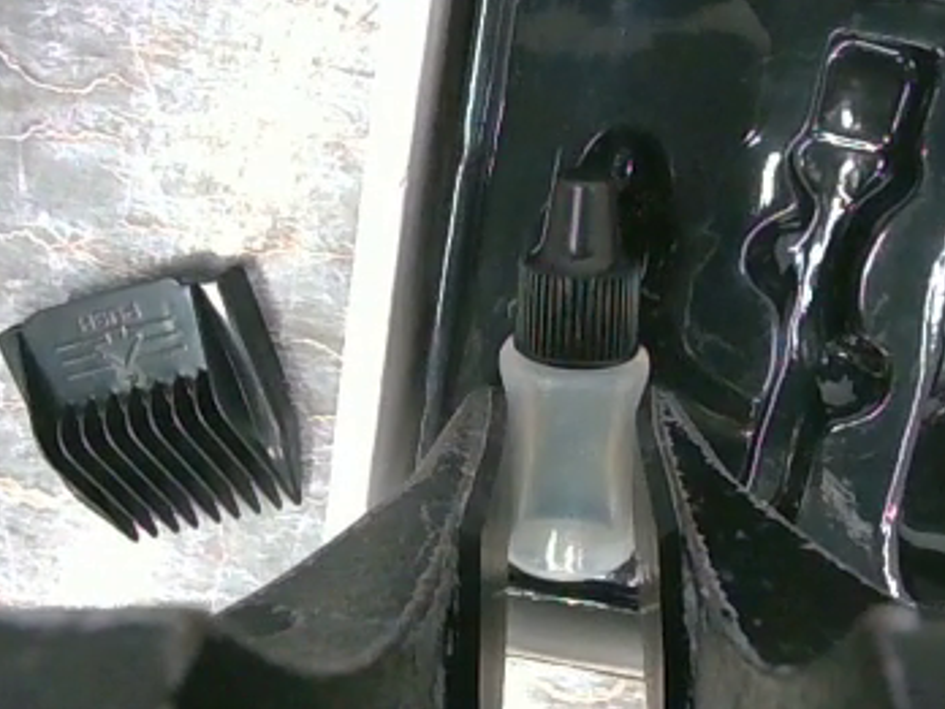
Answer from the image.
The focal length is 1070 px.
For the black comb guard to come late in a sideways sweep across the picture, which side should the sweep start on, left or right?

right

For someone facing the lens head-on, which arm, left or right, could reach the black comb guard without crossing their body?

right

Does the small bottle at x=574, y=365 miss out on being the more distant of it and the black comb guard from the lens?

yes

